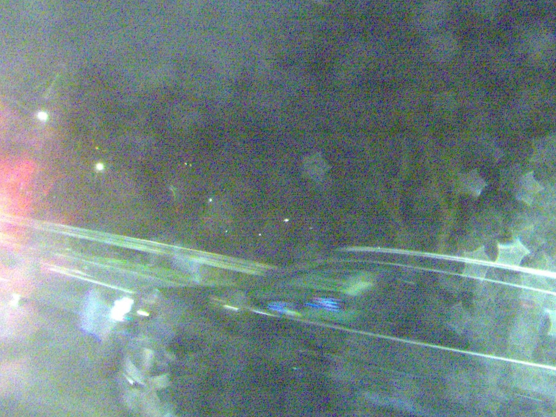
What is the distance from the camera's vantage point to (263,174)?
1836cm

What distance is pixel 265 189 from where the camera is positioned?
19.7 metres

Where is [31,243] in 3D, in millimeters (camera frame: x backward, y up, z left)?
(-16942, -1087, 7496)

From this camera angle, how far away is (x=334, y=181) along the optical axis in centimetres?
1550

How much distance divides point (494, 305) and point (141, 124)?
116 feet

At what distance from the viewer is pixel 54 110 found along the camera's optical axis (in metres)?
34.5

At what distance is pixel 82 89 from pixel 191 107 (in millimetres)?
6298

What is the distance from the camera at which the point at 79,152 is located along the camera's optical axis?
33.9 meters

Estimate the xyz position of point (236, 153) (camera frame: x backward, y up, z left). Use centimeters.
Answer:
(-1891, 190, 141)

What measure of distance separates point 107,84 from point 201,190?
19.0 m

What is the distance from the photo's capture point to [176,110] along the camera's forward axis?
117ft

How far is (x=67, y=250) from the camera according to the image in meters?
16.1

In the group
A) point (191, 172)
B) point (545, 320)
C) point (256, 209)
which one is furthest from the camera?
point (191, 172)

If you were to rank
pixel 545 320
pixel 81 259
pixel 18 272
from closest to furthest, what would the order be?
pixel 545 320
pixel 18 272
pixel 81 259

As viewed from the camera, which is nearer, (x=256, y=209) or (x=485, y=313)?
(x=485, y=313)

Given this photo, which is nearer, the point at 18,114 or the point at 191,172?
the point at 191,172

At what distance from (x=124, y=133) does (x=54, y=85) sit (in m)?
12.1

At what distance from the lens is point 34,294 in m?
8.56

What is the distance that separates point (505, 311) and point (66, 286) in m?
8.97

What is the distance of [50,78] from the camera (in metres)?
41.0

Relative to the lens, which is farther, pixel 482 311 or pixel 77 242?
pixel 77 242

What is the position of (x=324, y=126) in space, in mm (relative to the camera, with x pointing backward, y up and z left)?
(-21458, 3298, -2019)

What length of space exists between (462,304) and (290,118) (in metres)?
19.1
